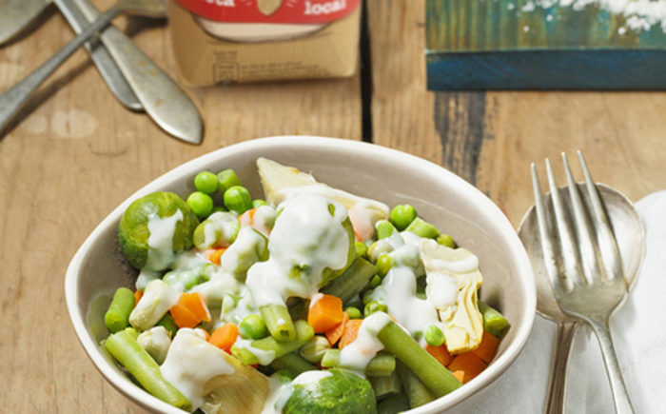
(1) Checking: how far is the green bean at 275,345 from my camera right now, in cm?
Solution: 38 centimetres
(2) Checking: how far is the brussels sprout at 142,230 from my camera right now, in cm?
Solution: 41 centimetres
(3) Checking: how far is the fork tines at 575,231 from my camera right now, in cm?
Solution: 47 centimetres
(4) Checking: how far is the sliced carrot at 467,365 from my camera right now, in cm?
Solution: 40 centimetres
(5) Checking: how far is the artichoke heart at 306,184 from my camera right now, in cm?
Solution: 44 centimetres
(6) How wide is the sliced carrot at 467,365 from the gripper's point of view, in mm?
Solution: 13 millimetres
